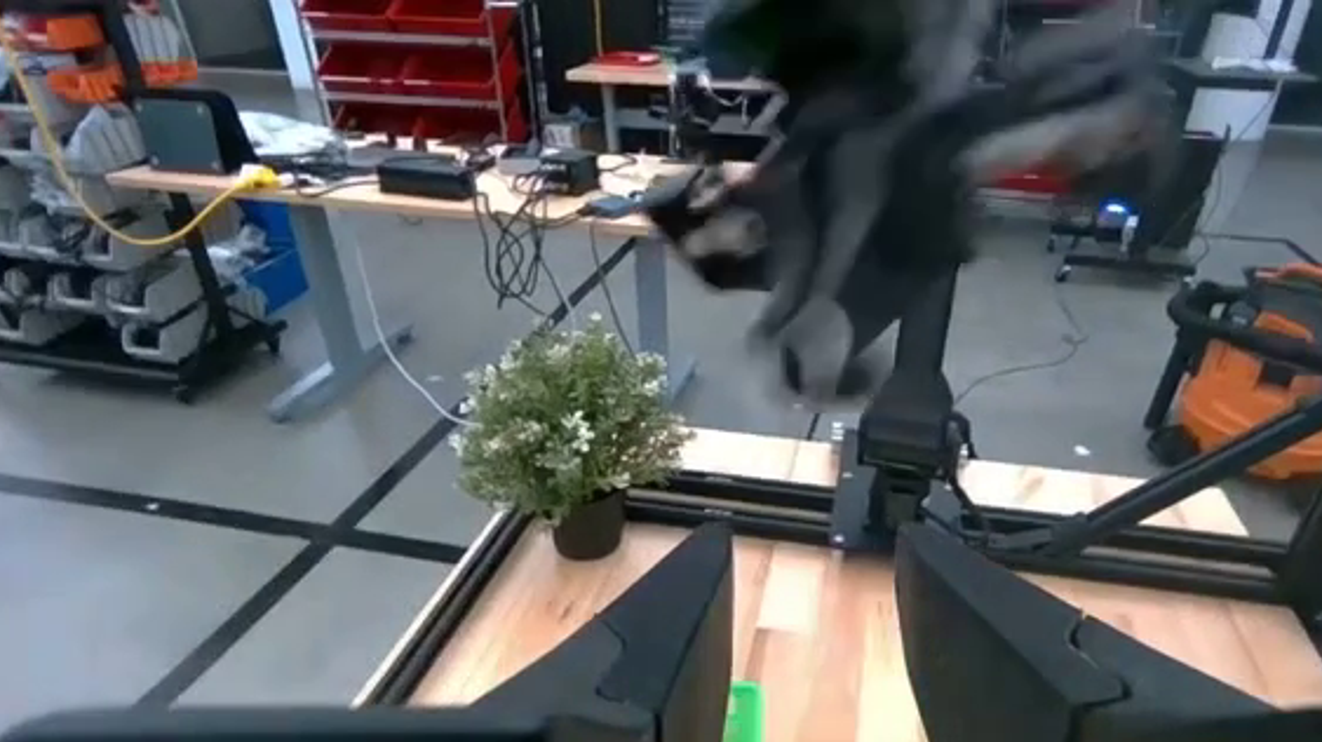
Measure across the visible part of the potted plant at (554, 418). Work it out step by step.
Physical span: about 16.7 cm
Endpoints: (482, 370), (650, 482)
Span in pixels = sqrt((650 - 482)^2 + (482 - 370)^2) = 202 px
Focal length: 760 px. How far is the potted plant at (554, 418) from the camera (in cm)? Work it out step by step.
Distance = focal length * physical span / span in pixels = 760 * 16.7 / 202 = 62.8 cm
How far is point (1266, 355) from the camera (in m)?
2.173
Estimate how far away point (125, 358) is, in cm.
261.5
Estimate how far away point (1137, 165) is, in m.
0.224
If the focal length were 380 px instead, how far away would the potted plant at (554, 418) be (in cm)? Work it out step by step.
Distance = focal length * physical span / span in pixels = 380 * 16.7 / 202 = 31.4 cm
